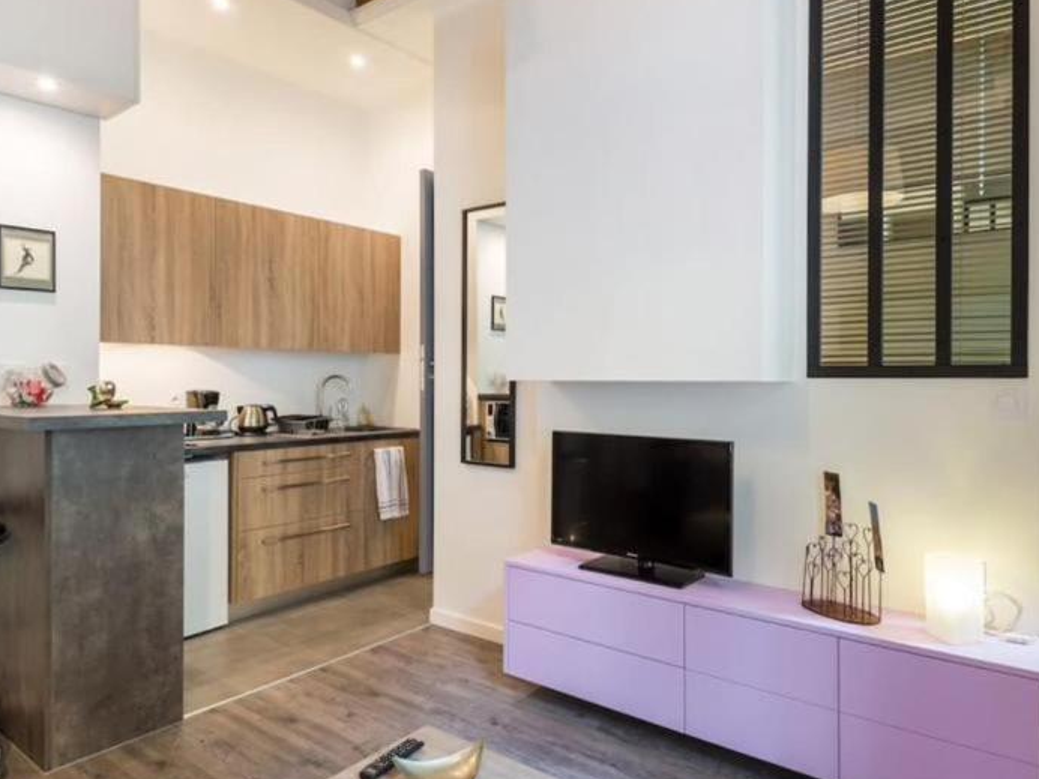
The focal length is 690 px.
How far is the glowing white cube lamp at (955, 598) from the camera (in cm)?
205.7
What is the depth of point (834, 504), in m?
2.41
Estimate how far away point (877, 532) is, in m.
2.23
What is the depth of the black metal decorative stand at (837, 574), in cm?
244.1
